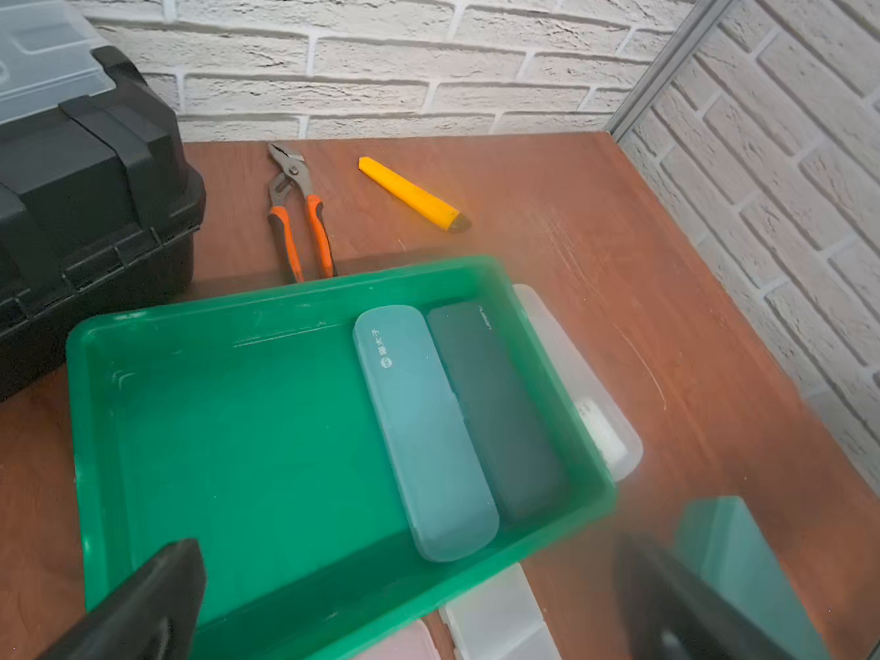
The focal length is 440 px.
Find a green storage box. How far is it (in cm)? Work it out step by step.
Position in the image: (230, 448)
Edges: (80, 519), (588, 437)
Apparent size = sqrt((588 - 80)**2 + (519 - 437)**2) = 515 px
Actual size ~ 37.1 cm
Depth = focal length * actual size / apparent size = 440 * 37.1 / 515 = 31.7 cm
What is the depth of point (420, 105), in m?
0.607
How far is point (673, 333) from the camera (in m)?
0.590
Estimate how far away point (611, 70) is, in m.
0.705
